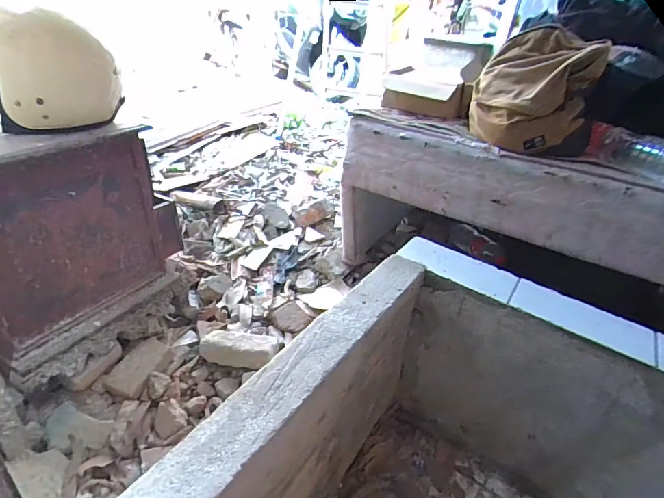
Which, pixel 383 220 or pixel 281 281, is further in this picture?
pixel 383 220

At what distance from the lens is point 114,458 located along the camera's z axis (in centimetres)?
89.6

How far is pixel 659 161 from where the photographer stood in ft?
3.017

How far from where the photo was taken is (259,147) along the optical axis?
248.7 cm

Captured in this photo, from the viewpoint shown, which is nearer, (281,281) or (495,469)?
(495,469)

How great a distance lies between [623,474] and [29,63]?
5.401ft

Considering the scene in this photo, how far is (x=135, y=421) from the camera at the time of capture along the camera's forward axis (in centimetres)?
94.4

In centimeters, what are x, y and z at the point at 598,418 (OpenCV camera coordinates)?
(65.1, 41.5, 100.1)

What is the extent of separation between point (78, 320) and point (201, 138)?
177.5 centimetres

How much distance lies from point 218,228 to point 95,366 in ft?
2.612

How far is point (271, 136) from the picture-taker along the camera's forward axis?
8.731 feet

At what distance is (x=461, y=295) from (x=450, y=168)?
1.131ft

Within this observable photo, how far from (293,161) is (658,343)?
185.0cm

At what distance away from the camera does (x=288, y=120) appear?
2.845 meters

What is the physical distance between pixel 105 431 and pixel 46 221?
484 millimetres

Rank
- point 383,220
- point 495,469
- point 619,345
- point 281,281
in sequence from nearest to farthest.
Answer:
point 619,345, point 495,469, point 281,281, point 383,220

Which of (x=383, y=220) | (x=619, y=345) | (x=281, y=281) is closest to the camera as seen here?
(x=619, y=345)

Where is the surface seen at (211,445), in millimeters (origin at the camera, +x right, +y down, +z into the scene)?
(-171, 279, 582)

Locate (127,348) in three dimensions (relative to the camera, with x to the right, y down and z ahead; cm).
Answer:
(-55.0, 26.8, 110.4)

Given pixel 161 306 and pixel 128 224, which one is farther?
pixel 161 306

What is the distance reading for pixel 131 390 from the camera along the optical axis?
1.010m

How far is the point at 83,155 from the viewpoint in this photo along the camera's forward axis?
89.5cm

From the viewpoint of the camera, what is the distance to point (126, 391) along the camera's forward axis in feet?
3.304
